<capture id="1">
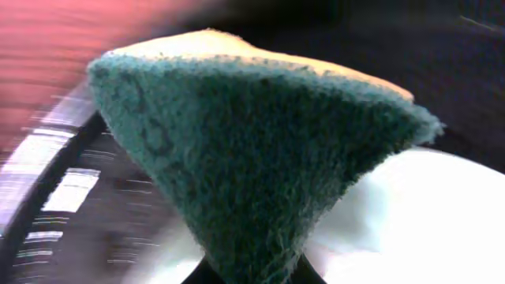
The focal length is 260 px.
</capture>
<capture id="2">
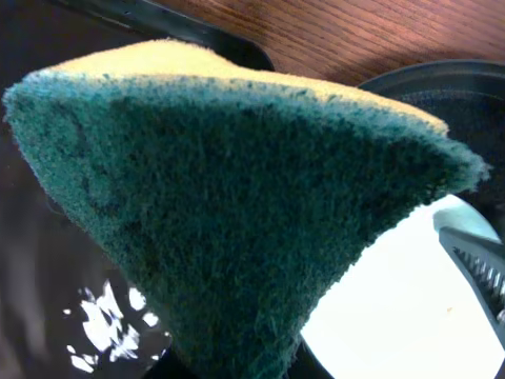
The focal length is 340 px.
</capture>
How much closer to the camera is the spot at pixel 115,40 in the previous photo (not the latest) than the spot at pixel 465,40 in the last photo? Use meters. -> 0.141
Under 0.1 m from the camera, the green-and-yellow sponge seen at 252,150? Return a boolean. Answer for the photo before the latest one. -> true
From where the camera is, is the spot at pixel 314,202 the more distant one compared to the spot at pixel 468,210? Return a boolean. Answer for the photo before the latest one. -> false
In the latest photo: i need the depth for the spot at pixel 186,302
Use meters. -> 0.062
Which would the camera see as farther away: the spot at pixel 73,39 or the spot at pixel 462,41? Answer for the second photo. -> spot at pixel 462,41
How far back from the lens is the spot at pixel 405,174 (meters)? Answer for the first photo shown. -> 0.108
